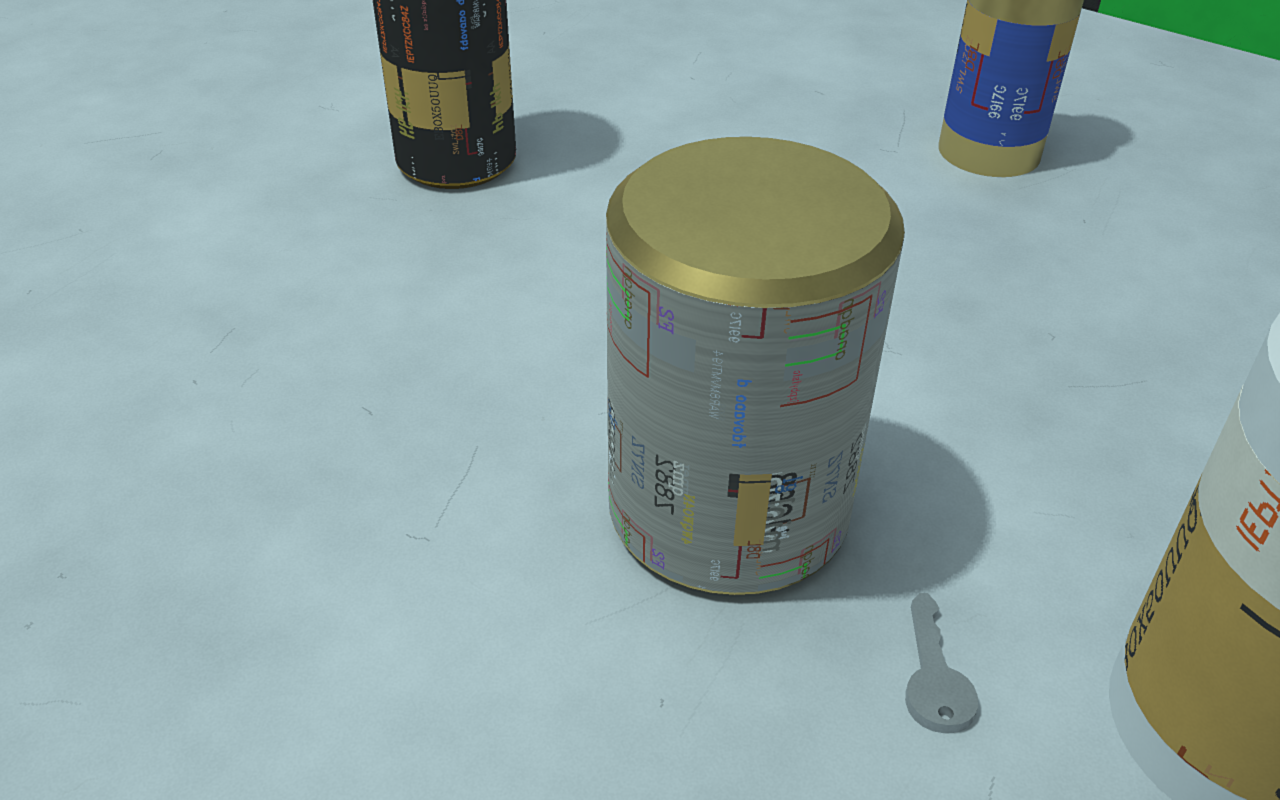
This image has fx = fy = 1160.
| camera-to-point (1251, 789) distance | 26.9 centimeters |
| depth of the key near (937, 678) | 30.9 centimeters |
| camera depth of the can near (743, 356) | 27.3 centimeters |
